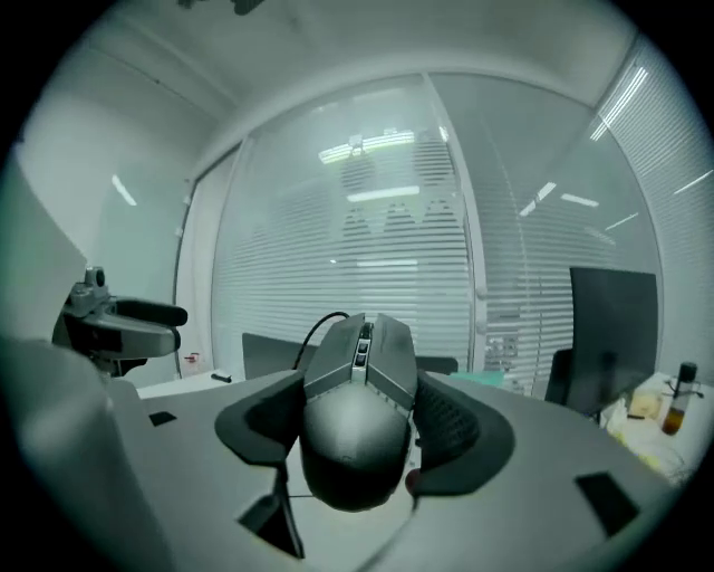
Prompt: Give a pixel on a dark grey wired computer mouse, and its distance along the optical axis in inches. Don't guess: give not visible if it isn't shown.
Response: (358, 402), 3.0 inches

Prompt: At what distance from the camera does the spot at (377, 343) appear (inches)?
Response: 4.0 inches.

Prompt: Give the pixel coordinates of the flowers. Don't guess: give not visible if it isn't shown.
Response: not visible

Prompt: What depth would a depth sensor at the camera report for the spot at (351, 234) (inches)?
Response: Close to 23.6 inches.

